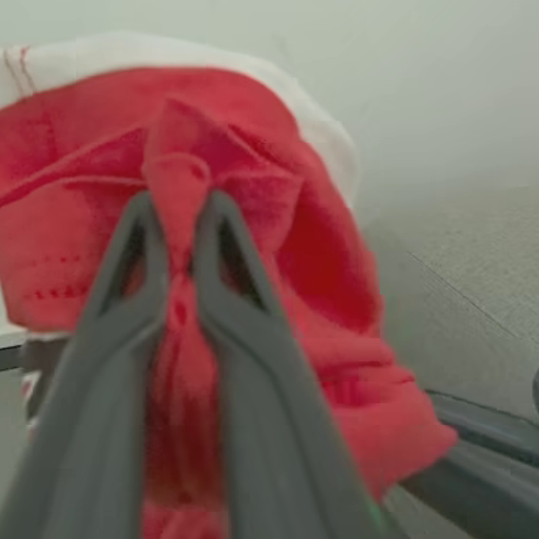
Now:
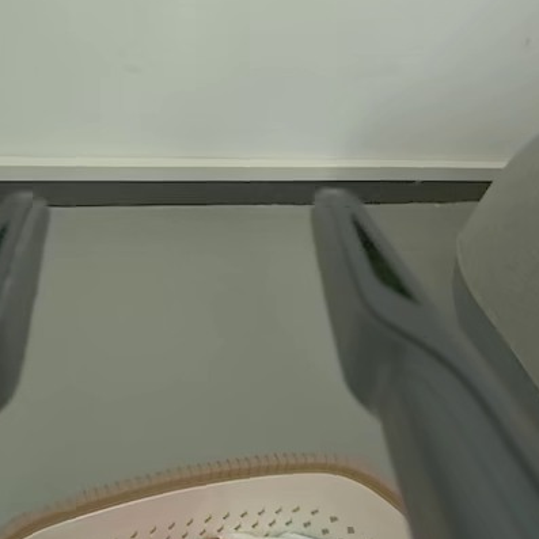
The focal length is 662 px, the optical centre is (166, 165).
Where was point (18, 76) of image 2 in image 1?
out of view
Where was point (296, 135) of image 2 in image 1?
hidden
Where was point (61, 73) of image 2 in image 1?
out of view
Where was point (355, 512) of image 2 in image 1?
out of view
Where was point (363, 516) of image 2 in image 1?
out of view
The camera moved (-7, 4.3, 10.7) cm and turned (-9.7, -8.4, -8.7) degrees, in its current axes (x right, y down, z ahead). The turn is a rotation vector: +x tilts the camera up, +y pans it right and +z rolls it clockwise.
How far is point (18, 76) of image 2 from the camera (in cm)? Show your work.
In image 1: out of view, so can't triangulate
Estimated depth ≈ 64.4 cm
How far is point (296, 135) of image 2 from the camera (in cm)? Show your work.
In image 1: hidden, so can't triangulate
Estimated depth ≈ 78.3 cm
